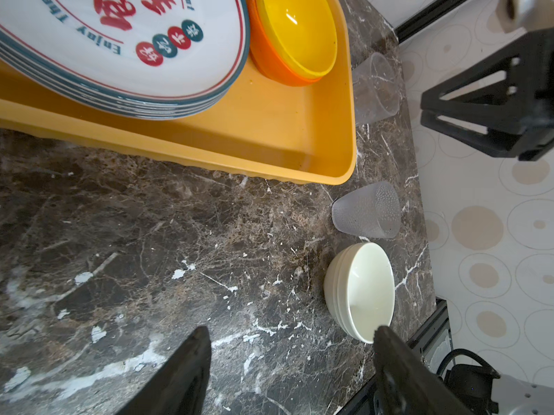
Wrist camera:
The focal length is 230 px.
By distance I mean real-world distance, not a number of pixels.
The distance of the spot at column 530, row 189 from the spot at column 382, row 363 is about 26.2 inches.
The distance of the spot at column 373, row 67 from the spot at column 344, row 350 is about 15.2 inches.
The distance of the spot at column 268, row 284 from the spot at column 289, row 121 is about 7.9 inches.
When the spot at column 530, row 189 and the spot at column 296, row 139 are compared by camera distance, the farther is the spot at column 530, row 189.
Comparing how far the spot at column 289, row 121 and the spot at column 382, row 363 are from the camera, the farther is the spot at column 289, row 121.
The estimated depth of the spot at column 373, row 67 from the camera is 12.7 inches.
The camera is separated from the spot at column 268, row 284 by 10.6 inches.
In this image, the depth of the spot at column 344, row 350 is roughly 13.3 inches.
